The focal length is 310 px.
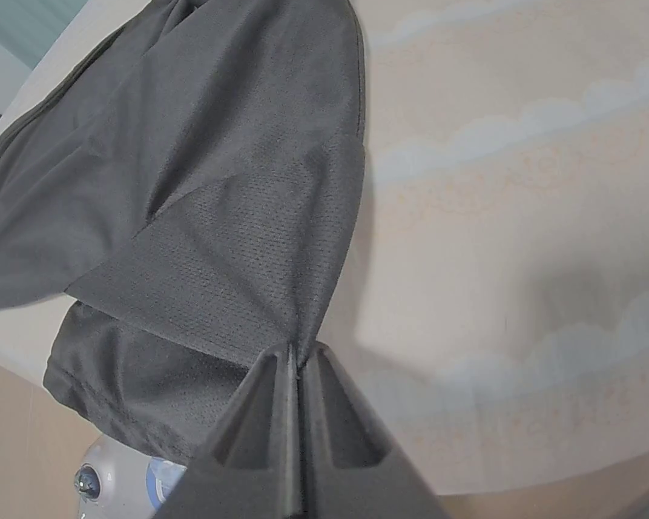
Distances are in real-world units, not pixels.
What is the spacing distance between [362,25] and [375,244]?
12.4 cm

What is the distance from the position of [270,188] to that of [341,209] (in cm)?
3.0

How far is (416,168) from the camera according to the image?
0.110 meters

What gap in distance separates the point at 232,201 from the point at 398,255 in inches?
2.61

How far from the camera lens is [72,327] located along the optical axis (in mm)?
136

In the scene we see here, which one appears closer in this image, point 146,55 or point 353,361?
point 353,361

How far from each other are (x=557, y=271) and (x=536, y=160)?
0.038 meters

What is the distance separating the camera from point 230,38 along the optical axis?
131 mm

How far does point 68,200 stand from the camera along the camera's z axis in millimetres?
176

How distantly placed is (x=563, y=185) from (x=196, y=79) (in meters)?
0.169

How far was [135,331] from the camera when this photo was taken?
4.92 inches

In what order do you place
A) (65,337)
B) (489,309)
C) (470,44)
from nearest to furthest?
(489,309), (470,44), (65,337)

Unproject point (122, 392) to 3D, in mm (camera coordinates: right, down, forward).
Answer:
(-84, 62, 119)

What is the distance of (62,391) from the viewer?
0.125 metres

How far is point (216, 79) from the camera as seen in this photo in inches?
5.23

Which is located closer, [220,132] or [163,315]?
[163,315]

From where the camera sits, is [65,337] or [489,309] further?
[65,337]

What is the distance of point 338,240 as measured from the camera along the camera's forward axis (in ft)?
0.337

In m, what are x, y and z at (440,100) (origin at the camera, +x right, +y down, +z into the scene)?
(0.049, -0.062, 0.113)

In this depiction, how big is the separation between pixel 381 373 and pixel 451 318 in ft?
0.088

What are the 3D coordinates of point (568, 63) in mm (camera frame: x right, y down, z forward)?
(104, -72, 95)

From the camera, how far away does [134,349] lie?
0.403 feet

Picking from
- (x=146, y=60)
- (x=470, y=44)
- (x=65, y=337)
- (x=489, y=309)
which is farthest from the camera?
(x=146, y=60)
